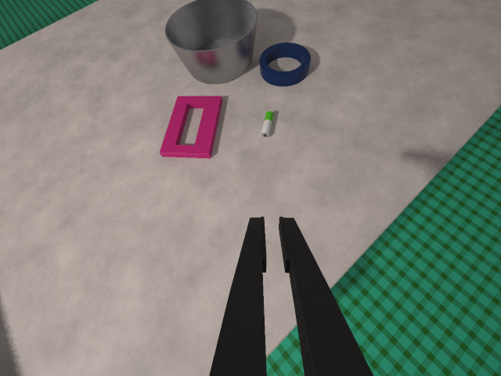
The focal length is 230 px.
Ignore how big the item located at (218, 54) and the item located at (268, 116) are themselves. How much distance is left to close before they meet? 11.9 cm
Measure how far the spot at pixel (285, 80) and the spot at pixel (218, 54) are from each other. 13.4 cm
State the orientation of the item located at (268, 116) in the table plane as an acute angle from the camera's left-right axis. 78°
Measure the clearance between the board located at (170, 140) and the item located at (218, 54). 4.3 cm
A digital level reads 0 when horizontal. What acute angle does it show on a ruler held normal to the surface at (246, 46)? 11°
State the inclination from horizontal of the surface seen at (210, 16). 78°
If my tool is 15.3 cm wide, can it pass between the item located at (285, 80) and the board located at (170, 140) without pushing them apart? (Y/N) N
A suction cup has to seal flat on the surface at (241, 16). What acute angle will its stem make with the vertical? 79°
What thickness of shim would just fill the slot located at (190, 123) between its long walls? 3.6 cm
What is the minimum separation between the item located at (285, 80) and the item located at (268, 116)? 8.0 cm
